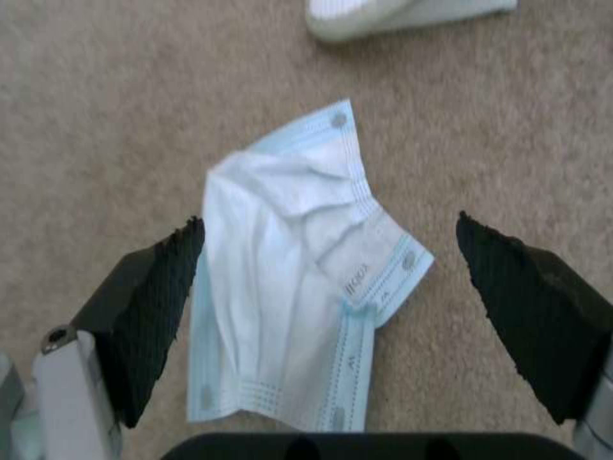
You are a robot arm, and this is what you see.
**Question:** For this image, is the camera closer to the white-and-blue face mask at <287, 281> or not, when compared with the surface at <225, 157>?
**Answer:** yes

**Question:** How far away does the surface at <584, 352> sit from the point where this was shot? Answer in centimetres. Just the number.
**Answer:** 7.2

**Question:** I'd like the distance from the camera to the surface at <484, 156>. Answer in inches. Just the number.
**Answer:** 6.7

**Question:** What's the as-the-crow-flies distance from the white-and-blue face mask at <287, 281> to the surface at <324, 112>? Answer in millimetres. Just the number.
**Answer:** 80

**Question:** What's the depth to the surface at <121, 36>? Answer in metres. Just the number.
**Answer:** 0.236

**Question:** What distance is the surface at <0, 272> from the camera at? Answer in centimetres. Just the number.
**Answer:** 17.8

